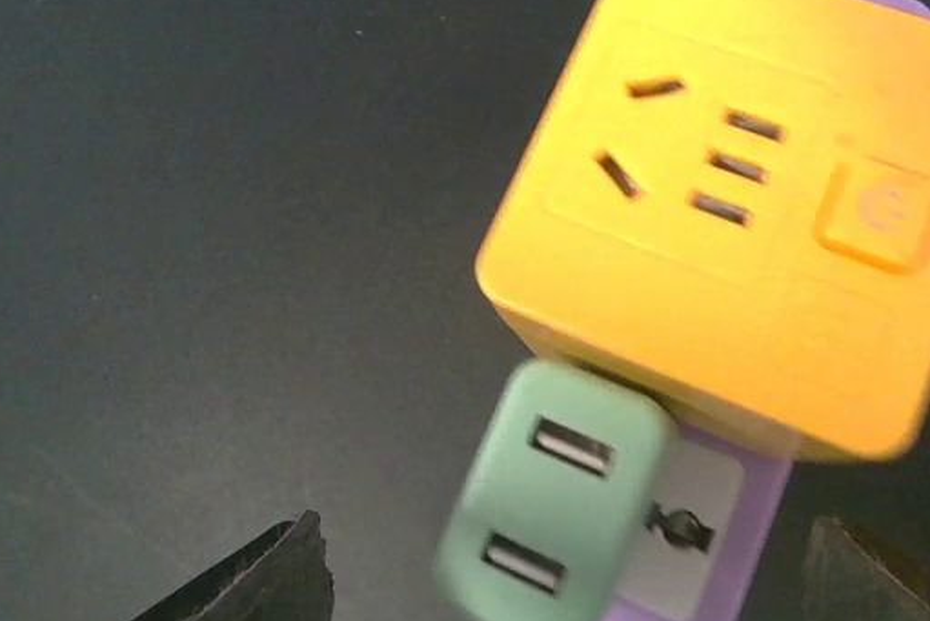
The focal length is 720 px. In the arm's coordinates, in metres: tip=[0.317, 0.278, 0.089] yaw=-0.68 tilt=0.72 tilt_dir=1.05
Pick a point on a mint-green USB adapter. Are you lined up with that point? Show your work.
Mint-green USB adapter: pixel (550, 499)
Spot straight below the gripper: (573, 554)
Gap right in the picture ≈ -0.003 m
Gap up in the picture ≈ 0.007 m
Picture right, in the arm's axes = (cos(yaw), sin(yaw)) = (cos(-0.68), sin(-0.68)) = (0.778, -0.629)
Picture up, in the arm's axes = (-sin(yaw), cos(yaw)) = (0.629, 0.778)
Move = gap right * picture right + gap up * picture up = -0.003 * (0.778, -0.629) + 0.007 * (0.629, 0.778) = (0.002, 0.007) m
Target = tip + move = (0.317, 0.278) + (0.002, 0.007) = (0.319, 0.285) m
Length of the move = sqrt(0.002^2 + 0.007^2) = 0.007 m
Lined up (within 0.02 m)? 0.007 < 0.02, so yes
